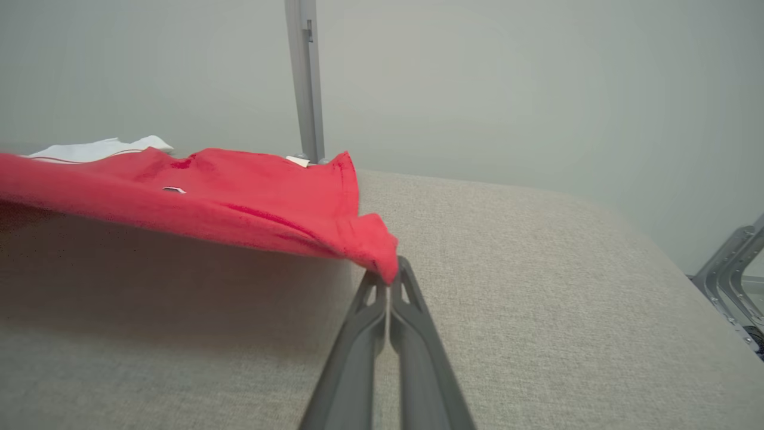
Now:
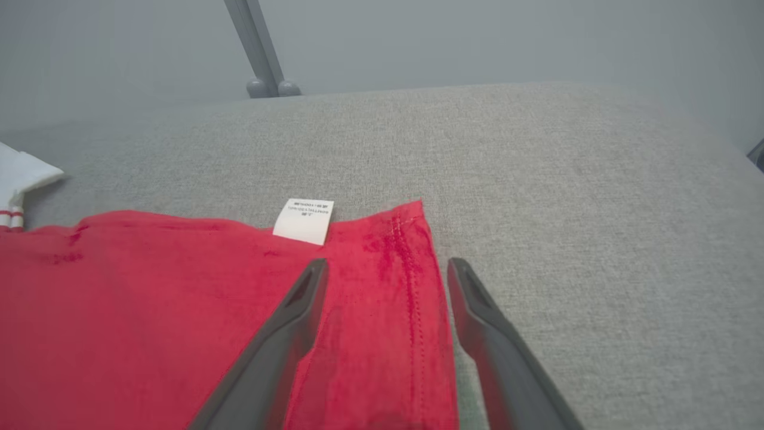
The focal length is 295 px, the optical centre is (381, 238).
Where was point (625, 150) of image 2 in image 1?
[568, 231]
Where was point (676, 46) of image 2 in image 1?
[628, 181]
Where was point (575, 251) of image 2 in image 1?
[527, 278]
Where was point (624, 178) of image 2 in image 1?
[565, 245]
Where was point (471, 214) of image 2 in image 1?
[461, 248]
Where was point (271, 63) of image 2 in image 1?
[318, 146]
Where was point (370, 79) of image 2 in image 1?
[392, 171]
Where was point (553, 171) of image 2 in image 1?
[518, 234]
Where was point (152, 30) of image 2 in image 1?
[234, 106]
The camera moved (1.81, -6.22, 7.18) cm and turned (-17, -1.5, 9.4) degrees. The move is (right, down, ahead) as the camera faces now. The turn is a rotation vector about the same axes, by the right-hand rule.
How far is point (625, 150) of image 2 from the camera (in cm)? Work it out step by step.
Same point in image 1: (568, 231)
Lens distortion: small
Without the rotation = (568, 231) rotated by (17, 1.5, -9.4) degrees = (581, 105)
Parallax in y = 105 - 150 = -45 px
Pixels from centre = 105 - 238 = -133 px
Depth = (focal length × move down - pixels from centre × move ahead) / parallax = (295 × (-6.22) - (-133) × 7.18) / (-45) = (-1834.9 - (-954.94)) / (-45) = -879.96 / (-45) = 19.6 cm
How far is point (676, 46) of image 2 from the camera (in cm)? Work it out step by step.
Same point in image 1: (628, 181)
Lens distortion: too large to triangulate
Depth ≈ 42.9 cm
